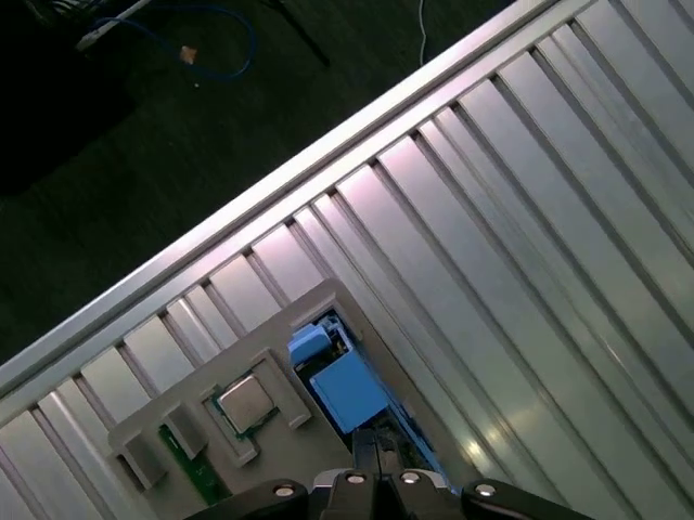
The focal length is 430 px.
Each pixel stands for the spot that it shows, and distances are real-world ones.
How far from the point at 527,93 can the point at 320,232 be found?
19.8 centimetres

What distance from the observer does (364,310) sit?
1.070 feet

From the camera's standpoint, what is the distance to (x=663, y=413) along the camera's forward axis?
32.6 cm

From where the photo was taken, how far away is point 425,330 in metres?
0.327

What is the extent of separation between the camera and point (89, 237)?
44.83 inches

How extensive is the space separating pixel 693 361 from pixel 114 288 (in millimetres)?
447

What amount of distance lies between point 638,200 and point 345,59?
40.10 inches

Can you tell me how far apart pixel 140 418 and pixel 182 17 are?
4.001 feet

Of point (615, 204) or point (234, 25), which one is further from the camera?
point (234, 25)

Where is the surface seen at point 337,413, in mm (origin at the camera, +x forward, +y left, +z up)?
(166, 4, -58)

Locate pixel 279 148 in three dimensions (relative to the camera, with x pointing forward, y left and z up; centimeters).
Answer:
(115.4, 18.3, 31.2)

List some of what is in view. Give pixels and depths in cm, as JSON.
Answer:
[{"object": "disk", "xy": [342, 384], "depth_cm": 16.7}]

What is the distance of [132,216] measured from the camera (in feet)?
3.748

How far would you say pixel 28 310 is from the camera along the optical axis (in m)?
1.129

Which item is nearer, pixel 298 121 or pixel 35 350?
pixel 35 350

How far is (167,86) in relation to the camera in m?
1.169

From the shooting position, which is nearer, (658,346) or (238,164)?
(658,346)

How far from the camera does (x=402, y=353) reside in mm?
325
